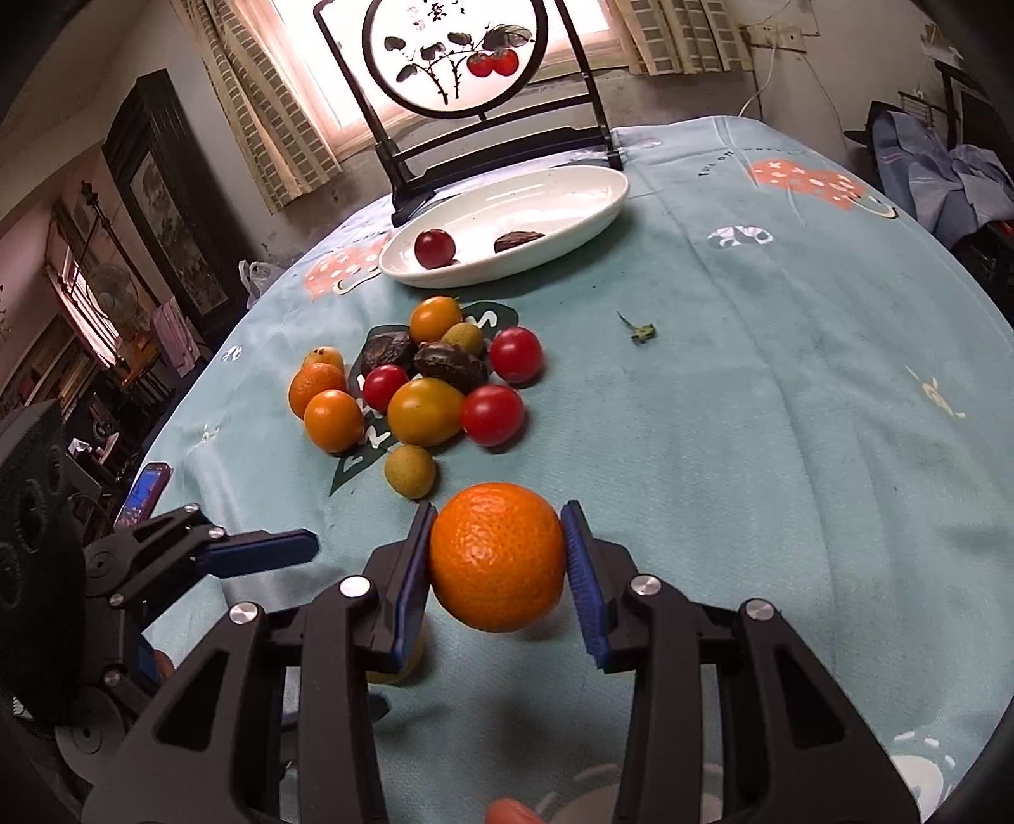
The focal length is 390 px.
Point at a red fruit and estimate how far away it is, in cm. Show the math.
Location: (494, 410)
Edge pixels: (461, 416), (525, 416)
Size in pixels = 525 − 461 = 64 px
True size ≈ 3.0 cm
Depth = focal length × true size / size in pixels = 390 × 3.0 / 64 = 18.3 cm
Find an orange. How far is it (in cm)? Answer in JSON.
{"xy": [498, 559], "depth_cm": 9.1}
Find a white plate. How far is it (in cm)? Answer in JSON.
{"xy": [568, 204], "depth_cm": 36.0}
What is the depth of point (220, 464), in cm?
28.1
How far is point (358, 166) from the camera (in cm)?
109.3
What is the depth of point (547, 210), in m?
0.367
